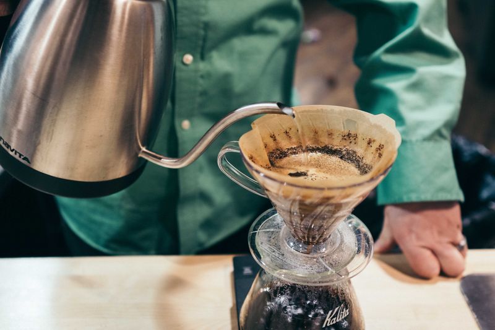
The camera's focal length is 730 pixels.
<question>Would the paper coffee filter seen at (340, 152) go between two walls 0.3 m apart?
1. Yes
2. No</question>
<answer>1</answer>
<question>Give me the width of the shirt cuff, please.
1. 0.094 m
2. 0.065 m</question>
<answer>1</answer>
<question>What depth would a depth sensor at the camera report for the shirt cuff?
1. 3.544 m
2. 0.399 m
3. 0.826 m
4. 1.711 m</question>
<answer>3</answer>
<question>What's the distance to the paper coffee filter seen at (340, 152) from the camera position?
1. 0.368 m
2. 1.052 m
3. 0.623 m</question>
<answer>3</answer>
